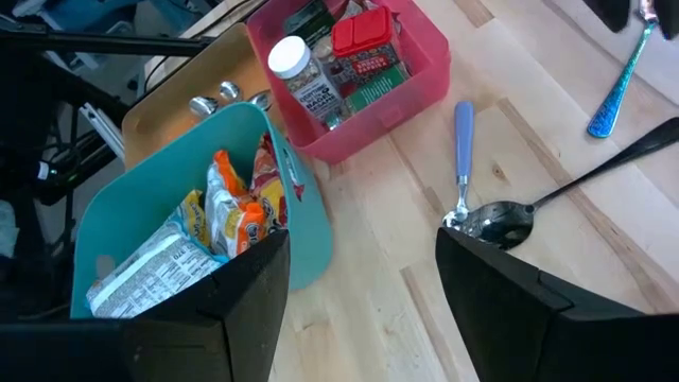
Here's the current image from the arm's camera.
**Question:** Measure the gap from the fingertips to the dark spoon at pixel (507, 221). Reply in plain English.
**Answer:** 9.3 in away.

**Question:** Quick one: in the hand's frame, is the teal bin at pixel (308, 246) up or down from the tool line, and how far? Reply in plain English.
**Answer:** The gripper's vertical error to the teal bin at pixel (308, 246), expressed in its own frame, is 4.3 in down.

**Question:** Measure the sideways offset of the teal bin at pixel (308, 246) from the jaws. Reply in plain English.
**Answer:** Looks like 1.5 in to the left.

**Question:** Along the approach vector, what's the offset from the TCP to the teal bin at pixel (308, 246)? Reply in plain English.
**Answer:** Roughly 7.6 in ahead of the tips.

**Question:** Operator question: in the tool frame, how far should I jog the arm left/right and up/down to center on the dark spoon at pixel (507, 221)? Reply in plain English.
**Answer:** The gripper should go 5.4 in to the right and 3.0 in down.

